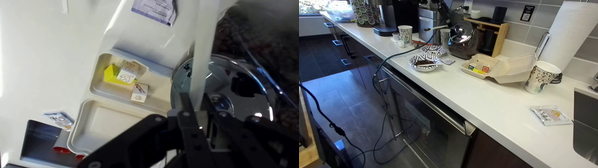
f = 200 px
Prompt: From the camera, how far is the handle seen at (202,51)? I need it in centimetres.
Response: Its depth is about 13.3 cm.

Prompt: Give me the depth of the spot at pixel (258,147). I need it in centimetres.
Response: Maybe 8.8 cm.

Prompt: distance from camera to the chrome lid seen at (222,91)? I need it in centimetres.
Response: That's 20.4 cm.

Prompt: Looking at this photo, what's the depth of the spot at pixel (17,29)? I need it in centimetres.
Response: The spot at pixel (17,29) sits about 35.3 cm away.

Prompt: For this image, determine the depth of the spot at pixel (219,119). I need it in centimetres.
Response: 12.1 cm.

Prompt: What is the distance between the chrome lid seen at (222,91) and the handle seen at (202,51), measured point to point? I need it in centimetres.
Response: Approximately 8.7 cm.

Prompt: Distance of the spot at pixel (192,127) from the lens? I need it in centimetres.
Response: 10.6 cm or so.

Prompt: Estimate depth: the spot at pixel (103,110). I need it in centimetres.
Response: Depth: 49.3 cm.

